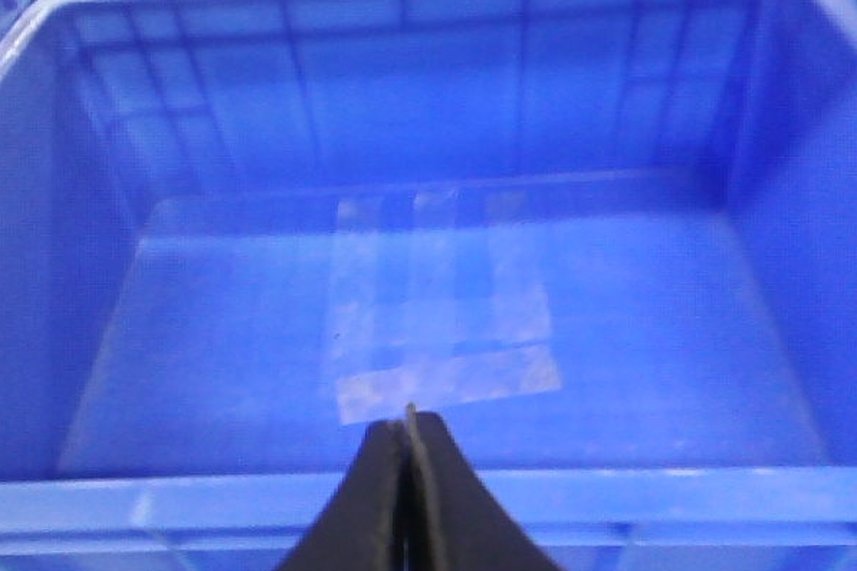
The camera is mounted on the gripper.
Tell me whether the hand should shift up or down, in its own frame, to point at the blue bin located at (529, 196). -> down
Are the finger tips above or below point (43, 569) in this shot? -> above
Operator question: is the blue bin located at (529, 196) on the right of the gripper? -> yes
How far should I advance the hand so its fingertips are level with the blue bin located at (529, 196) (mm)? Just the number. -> 351
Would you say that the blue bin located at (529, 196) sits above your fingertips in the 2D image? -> yes
